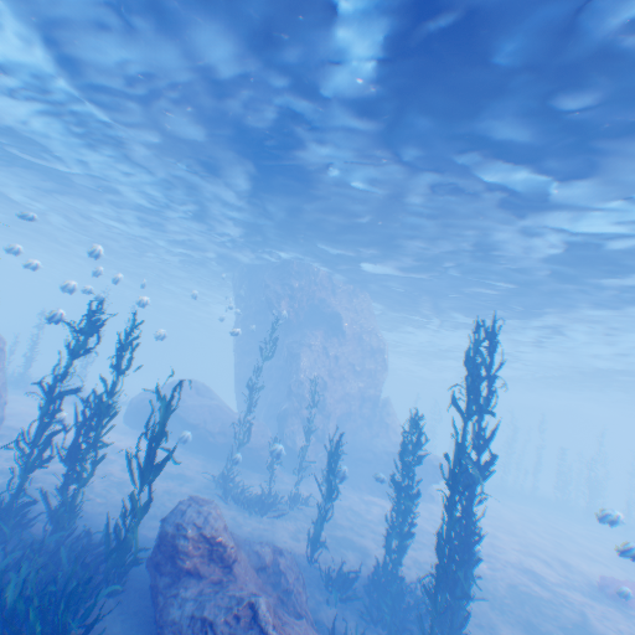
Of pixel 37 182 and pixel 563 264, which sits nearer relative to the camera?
pixel 563 264

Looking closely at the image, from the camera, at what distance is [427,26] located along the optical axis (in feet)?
27.8

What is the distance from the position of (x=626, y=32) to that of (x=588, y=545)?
93.4 ft

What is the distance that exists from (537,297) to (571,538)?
1610cm

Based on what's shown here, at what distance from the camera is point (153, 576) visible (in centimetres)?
798

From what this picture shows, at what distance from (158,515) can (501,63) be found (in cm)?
1514

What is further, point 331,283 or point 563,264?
point 331,283

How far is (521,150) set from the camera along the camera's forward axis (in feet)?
37.8

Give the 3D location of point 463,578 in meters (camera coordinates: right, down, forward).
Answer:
(3.44, 6.23, 9.76)

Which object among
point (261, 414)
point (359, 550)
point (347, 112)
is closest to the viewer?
point (347, 112)

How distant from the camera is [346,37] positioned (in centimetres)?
908

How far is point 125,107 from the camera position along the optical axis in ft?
43.9

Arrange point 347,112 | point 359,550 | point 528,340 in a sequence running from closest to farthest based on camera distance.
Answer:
point 347,112 → point 359,550 → point 528,340

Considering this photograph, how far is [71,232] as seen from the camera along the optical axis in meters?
31.9

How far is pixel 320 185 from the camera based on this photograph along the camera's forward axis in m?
15.7

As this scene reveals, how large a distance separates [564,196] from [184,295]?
146 ft

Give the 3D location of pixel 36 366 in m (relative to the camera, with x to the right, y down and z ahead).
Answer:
(-32.38, 5.60, 43.57)

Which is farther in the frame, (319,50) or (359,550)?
(359,550)

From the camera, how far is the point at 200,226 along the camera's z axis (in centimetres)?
2340

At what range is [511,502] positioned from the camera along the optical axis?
115ft

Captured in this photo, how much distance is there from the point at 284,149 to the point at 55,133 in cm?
1051

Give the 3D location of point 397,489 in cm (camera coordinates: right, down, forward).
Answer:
(232, 509, 1197)

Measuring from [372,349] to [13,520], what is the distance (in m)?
22.4
